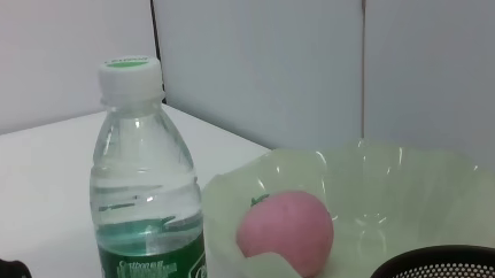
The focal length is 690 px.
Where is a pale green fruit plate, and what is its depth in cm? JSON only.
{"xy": [395, 200], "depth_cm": 53.9}
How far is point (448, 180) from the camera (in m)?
0.509
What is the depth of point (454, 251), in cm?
30.5
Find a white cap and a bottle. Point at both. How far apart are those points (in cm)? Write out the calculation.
White cap: at (130, 79), depth ≈ 34.0 cm
Bottle: at (145, 190), depth ≈ 35.7 cm
Offset in the image plane ≈ 5.4 cm
Depth offset = 35.7 - 34.0 = 1.7 cm
Total distance = √(offset in the image plane² + depth offset²) = √(5.4² + 1.7²) = 5.7 cm
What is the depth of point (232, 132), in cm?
80.0
